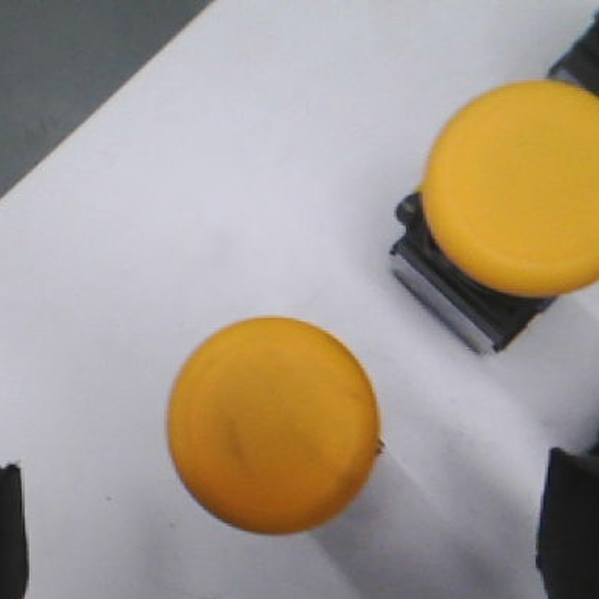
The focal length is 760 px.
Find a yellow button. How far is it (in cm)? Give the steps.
Pixel: (272, 409)
Edges: (274, 318), (274, 533)
Apparent size = 533 - 318 = 215 px
Physical size ~ 3.8 cm
Distance from the camera = focal length * physical size / apparent size = 760 * 3.8 / 215 = 13.4 cm
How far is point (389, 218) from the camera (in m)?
0.210
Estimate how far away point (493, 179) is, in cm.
13.2
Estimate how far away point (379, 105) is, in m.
0.215
